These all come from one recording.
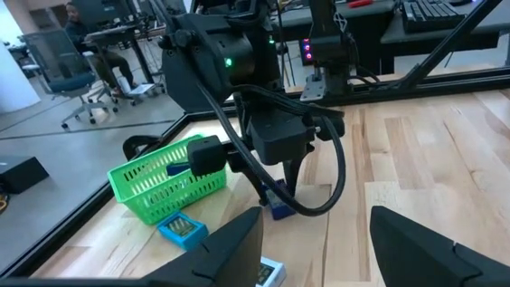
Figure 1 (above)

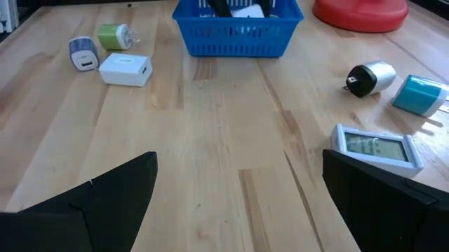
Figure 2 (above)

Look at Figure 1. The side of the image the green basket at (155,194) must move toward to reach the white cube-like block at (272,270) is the right.
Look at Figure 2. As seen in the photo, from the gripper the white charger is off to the left.
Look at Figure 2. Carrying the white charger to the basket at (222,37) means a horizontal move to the right in the frame.
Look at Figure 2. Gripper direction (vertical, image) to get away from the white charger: down.
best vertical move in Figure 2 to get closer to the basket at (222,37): up
